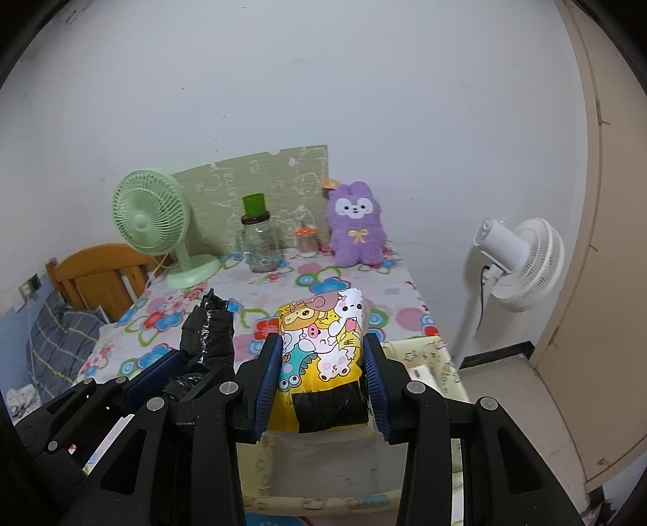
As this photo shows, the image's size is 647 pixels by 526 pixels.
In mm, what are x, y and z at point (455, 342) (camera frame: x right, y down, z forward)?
(575, 280, 932)

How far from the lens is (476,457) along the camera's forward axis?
4.9cm

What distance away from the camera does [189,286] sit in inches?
23.05

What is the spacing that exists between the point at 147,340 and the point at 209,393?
474mm

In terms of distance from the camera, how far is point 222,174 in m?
0.62

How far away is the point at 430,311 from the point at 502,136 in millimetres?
666

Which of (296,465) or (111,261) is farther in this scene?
(111,261)

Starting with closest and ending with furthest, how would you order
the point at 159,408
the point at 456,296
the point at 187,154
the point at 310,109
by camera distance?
the point at 159,408 → the point at 310,109 → the point at 187,154 → the point at 456,296

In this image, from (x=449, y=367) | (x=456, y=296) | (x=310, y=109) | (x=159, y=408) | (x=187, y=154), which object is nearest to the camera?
(x=159, y=408)

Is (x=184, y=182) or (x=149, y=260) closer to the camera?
(x=184, y=182)

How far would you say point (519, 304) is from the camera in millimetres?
506

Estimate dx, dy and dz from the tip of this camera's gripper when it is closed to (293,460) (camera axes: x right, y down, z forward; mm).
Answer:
(-30, 156, 81)

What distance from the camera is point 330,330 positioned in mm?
115

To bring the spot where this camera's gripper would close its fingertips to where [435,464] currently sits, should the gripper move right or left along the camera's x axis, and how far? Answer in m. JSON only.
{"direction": "right", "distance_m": 0.027}

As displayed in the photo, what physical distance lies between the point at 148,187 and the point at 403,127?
2.090 ft

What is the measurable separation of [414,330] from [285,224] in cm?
46.9

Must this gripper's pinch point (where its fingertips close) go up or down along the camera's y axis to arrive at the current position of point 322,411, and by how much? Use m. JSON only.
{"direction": "down", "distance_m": 0.017}

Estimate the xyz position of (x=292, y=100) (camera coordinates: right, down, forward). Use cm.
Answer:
(-7.3, -45.5, 52.0)

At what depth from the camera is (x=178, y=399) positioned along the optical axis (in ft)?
0.33

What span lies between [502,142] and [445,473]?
855mm

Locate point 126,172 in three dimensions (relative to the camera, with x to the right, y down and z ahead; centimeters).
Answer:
(-64.7, -34.7, 58.5)

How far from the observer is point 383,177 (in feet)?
2.04

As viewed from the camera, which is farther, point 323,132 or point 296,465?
point 323,132

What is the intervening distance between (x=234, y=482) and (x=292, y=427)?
0.05 metres

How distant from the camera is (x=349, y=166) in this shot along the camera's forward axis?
0.61 meters

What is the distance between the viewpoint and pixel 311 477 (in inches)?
7.67

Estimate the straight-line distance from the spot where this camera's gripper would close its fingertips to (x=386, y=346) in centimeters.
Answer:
13.0
